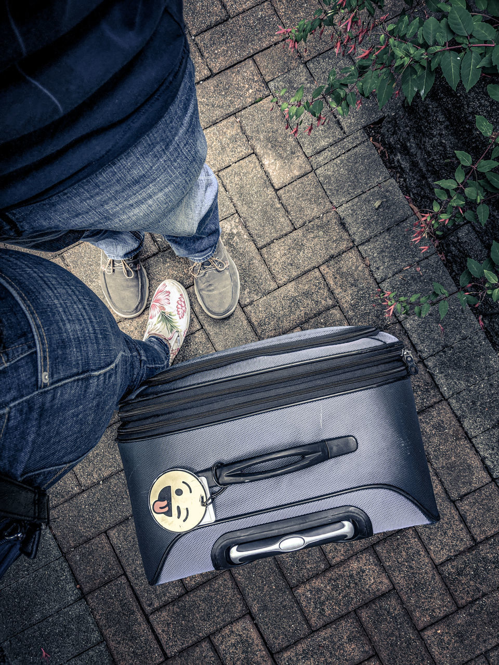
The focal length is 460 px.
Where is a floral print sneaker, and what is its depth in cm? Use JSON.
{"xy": [169, 315], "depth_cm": 98.0}
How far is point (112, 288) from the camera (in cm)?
102.0
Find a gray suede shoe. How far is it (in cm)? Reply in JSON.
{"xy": [216, 283], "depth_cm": 99.1}
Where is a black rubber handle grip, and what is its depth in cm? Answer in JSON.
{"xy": [299, 451], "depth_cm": 67.6}
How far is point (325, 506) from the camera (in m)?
0.713
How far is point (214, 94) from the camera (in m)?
1.038
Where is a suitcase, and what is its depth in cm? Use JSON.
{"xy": [274, 451], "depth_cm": 69.9}
